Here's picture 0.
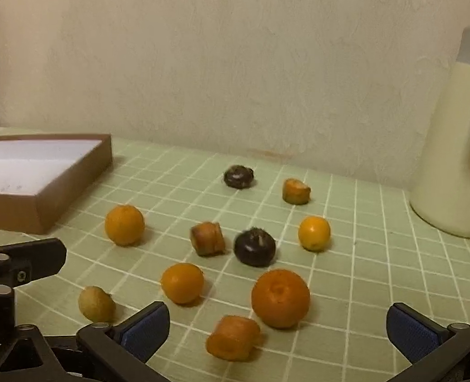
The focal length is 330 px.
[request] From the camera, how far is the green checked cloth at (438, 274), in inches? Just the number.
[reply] 11.7
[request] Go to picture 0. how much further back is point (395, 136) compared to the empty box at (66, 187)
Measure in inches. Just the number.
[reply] 4.5
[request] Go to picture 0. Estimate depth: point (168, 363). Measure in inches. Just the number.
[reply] 8.0
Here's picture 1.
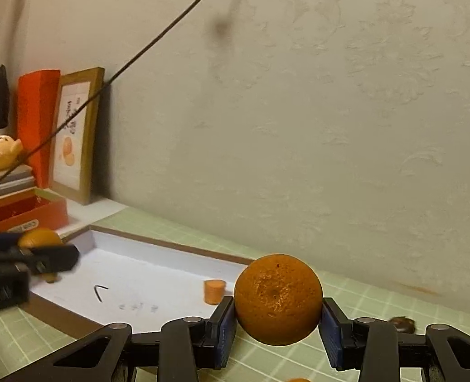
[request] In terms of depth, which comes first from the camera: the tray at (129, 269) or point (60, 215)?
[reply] tray at (129, 269)
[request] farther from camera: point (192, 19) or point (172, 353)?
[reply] point (192, 19)
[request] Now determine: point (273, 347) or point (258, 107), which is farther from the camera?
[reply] point (258, 107)
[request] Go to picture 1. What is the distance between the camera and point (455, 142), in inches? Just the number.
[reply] 15.6
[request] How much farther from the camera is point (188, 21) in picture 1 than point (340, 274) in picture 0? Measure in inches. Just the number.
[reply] 12.9
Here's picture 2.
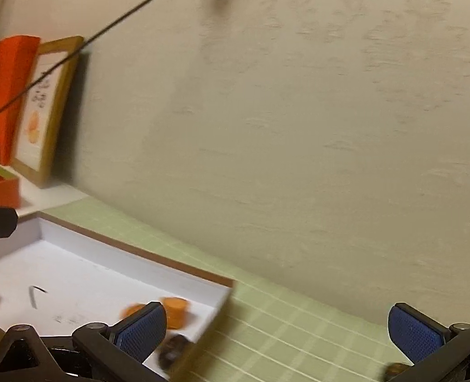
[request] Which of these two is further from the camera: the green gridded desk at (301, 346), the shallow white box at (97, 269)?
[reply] shallow white box
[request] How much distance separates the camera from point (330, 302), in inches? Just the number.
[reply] 17.7
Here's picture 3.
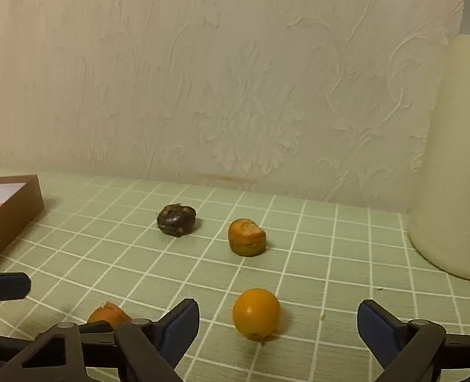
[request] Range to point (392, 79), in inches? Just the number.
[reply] 13.4
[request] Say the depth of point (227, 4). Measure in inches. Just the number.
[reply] 14.4
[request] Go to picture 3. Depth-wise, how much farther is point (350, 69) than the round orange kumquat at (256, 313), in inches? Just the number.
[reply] 5.7
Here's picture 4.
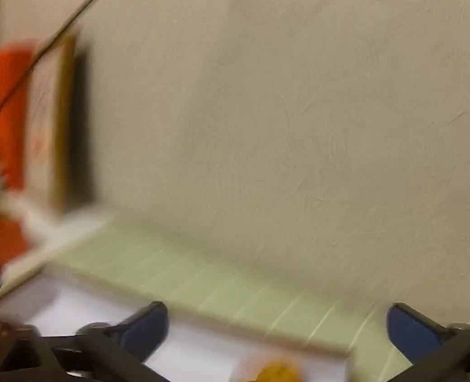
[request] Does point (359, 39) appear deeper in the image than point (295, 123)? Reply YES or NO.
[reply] NO
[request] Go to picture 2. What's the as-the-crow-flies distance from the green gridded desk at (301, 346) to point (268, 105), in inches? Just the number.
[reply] 12.6
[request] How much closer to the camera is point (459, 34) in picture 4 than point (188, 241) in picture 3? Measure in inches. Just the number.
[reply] 4.3
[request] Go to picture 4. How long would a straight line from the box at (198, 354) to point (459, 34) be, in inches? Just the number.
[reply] 14.2
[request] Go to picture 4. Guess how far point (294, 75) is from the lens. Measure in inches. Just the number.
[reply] 13.0
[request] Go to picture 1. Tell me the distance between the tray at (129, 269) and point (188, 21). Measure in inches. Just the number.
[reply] 19.0
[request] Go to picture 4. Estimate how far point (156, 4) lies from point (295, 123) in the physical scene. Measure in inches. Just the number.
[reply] 11.1
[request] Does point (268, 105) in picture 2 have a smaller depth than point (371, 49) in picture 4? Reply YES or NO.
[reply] NO
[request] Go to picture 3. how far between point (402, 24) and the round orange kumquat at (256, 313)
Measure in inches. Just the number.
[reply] 13.1
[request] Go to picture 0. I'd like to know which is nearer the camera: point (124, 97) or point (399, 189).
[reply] point (399, 189)
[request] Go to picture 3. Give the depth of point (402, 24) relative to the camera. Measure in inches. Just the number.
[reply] 12.2
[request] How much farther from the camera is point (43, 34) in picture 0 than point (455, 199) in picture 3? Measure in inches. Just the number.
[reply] 14.6
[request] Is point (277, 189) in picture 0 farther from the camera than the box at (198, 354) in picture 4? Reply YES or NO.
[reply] YES
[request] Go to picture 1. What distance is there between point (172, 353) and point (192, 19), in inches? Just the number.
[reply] 26.3
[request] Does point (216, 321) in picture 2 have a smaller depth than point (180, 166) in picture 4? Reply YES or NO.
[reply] YES
